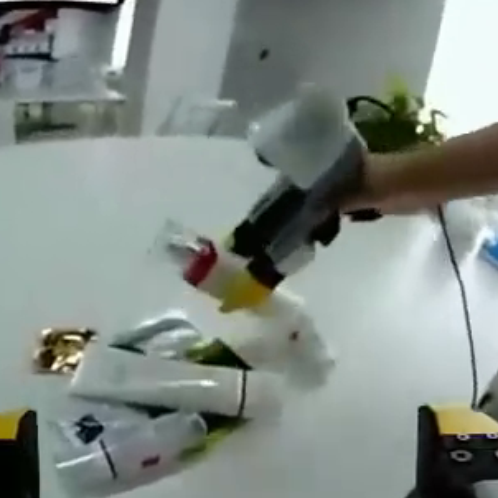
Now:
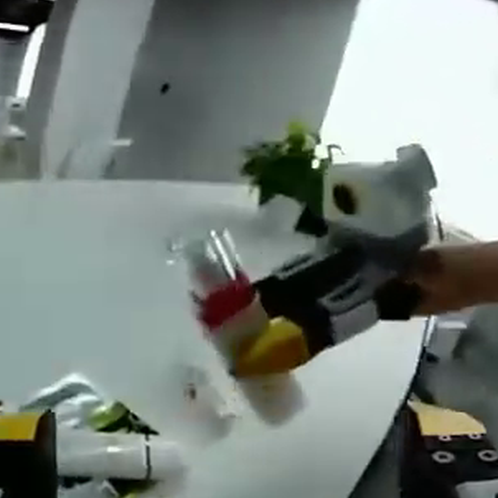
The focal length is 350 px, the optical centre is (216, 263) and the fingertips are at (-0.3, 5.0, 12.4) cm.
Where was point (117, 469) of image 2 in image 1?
[210, 403]
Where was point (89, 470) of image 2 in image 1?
[178, 402]
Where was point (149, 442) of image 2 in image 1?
[245, 380]
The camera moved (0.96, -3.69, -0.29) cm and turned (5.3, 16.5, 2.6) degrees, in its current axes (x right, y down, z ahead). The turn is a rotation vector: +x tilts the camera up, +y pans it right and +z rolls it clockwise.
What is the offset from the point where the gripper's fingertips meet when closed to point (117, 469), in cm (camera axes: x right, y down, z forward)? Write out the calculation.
Same point in image 1: (210, 403)
Lens distortion: too large to triangulate
Depth by eye ~ 26.0 cm
Right of the camera ~ -8.7 cm
Down from the camera ~ 18.1 cm
From the fingertips = (right, down, depth) - fingertips = (-8.7, 18.1, 26.0) - (-0.3, 5.0, 12.4) = (-8.4, 13.1, 13.6) cm
Between the fingers? no
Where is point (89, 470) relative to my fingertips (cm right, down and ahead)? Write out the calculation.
Same point in image 1: (178, 402)
Lens distortion: too large to triangulate
Depth by eye ~ 25.3 cm
Right of the camera ~ -11.1 cm
Down from the camera ~ 18.2 cm
From the fingertips = (right, down, depth) - fingertips = (-11.1, 18.2, 25.3) - (-0.3, 5.0, 12.4) = (-10.8, 13.2, 12.9) cm
Between the fingers? no
